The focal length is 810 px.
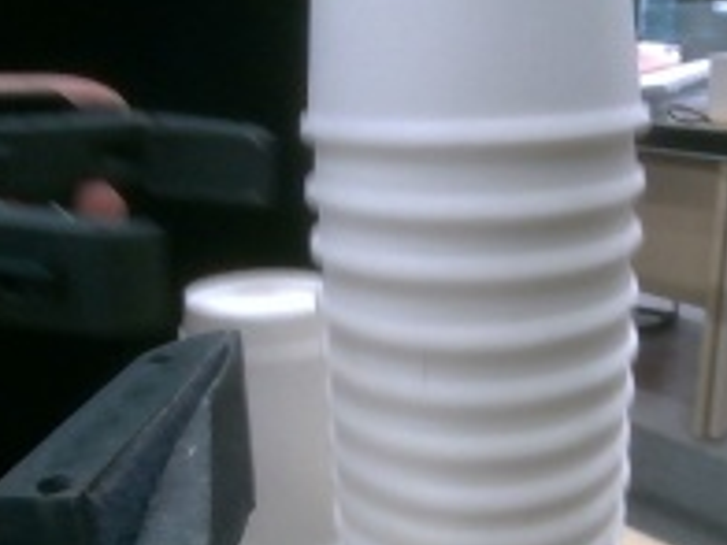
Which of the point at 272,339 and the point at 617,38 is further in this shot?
the point at 272,339

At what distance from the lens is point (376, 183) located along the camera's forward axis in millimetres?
183

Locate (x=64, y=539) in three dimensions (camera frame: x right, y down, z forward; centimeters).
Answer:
(-2.3, 2.1, 6.7)

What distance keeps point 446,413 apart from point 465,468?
0.01m

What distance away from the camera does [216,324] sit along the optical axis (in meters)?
0.28

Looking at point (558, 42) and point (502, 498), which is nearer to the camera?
point (558, 42)

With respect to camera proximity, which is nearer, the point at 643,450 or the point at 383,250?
the point at 383,250

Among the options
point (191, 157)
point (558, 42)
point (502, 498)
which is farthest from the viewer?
point (191, 157)

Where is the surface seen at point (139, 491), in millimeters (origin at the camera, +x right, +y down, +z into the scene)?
(-20, 20, 74)

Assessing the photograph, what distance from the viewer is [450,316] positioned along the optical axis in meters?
0.18

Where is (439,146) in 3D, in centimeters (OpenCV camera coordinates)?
(1.7, -2.7, 17.3)

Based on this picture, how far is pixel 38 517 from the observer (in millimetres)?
67

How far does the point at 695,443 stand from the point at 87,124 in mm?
1744

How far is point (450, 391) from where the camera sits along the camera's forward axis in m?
0.19

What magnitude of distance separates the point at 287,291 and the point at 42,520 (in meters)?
0.24

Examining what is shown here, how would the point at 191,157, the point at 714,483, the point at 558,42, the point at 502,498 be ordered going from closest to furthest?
the point at 558,42, the point at 502,498, the point at 191,157, the point at 714,483

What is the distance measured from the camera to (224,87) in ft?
4.72

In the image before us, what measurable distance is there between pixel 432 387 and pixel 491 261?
34mm

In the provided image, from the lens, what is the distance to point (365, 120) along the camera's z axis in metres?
0.18

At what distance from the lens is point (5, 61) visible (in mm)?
1221

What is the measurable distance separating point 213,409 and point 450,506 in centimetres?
12.3

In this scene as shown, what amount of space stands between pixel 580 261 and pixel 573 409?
37 mm

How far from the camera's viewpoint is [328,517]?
0.954ft
